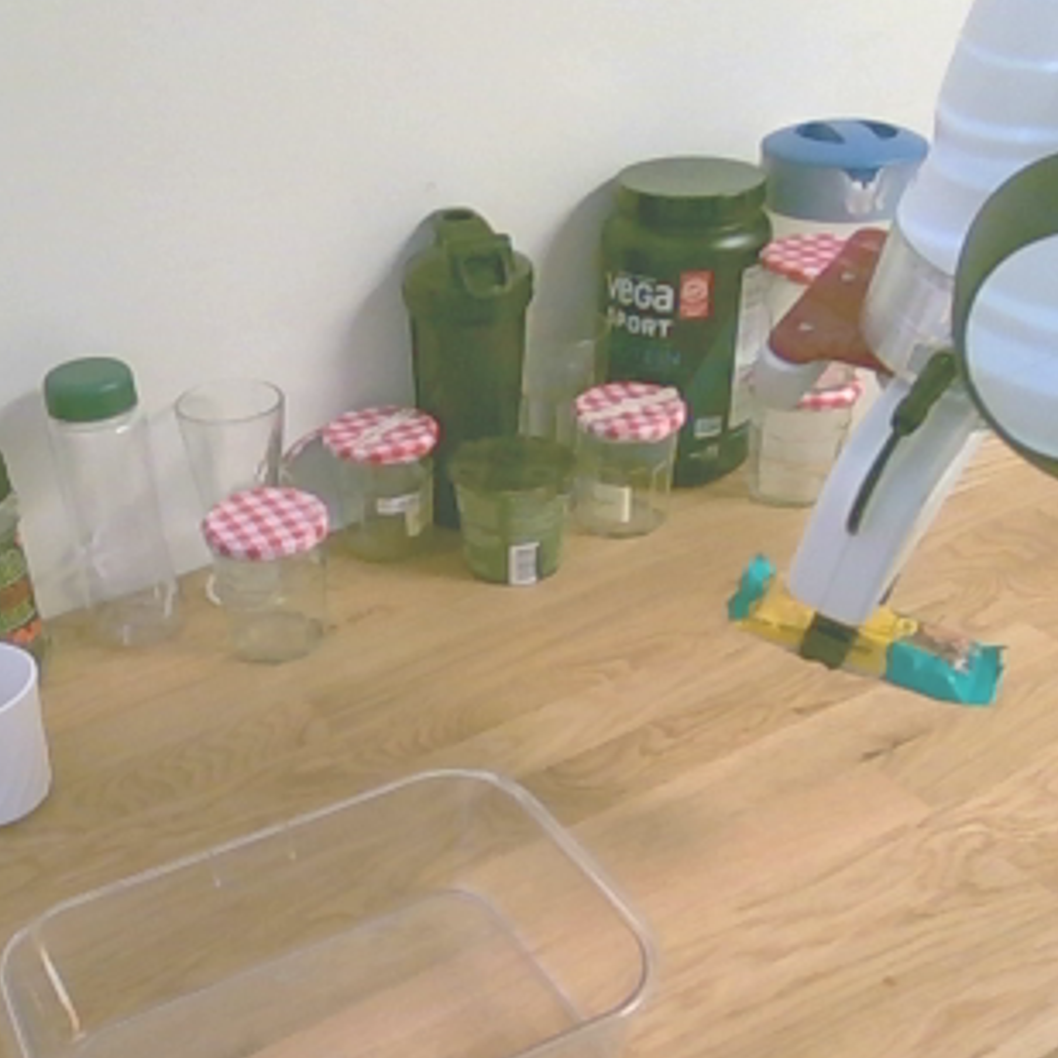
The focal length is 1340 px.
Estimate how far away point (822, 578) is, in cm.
54.1
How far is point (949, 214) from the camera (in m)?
0.481
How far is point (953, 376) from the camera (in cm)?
50.4
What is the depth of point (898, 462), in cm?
49.8
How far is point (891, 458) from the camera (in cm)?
48.7
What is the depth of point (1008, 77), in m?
0.437
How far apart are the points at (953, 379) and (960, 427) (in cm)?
1.8
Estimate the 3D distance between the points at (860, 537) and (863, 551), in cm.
0.6
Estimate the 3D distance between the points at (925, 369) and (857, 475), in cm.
4.7
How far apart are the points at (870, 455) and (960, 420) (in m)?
0.039
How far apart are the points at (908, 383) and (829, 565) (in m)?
0.076
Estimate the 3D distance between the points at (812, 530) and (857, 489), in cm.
2.6
